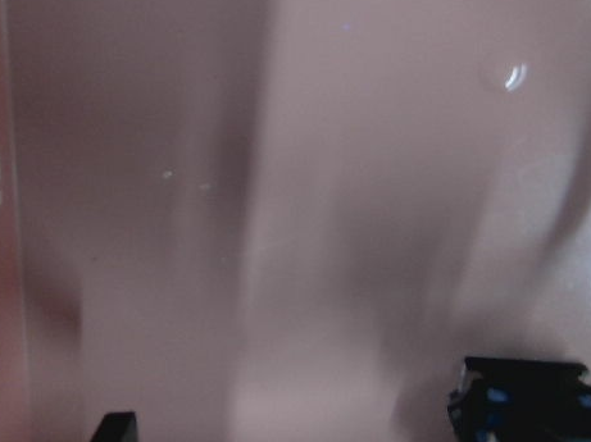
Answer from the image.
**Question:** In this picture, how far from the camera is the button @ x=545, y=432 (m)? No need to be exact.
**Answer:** 0.13 m

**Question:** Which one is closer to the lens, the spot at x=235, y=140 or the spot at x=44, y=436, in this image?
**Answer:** The spot at x=235, y=140

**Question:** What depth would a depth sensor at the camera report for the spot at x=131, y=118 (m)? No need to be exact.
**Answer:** 0.14 m

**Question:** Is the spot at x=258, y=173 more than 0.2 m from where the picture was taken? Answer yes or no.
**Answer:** No

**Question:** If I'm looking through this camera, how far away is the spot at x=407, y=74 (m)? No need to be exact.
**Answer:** 0.13 m

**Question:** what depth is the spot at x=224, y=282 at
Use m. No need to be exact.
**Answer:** 0.16 m

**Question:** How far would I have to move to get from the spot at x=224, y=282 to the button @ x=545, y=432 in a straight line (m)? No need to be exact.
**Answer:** 0.08 m

